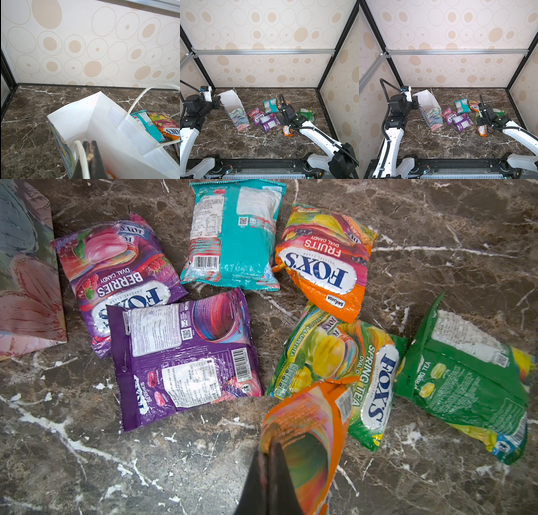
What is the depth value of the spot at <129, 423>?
210mm
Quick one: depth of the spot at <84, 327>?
253mm
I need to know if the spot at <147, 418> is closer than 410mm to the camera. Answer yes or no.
Yes
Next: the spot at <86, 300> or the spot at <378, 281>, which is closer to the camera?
The spot at <86, 300>
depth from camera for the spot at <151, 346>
216mm
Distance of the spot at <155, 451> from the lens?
226mm
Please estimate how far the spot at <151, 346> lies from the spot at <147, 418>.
80mm
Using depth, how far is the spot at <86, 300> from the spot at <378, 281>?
388mm
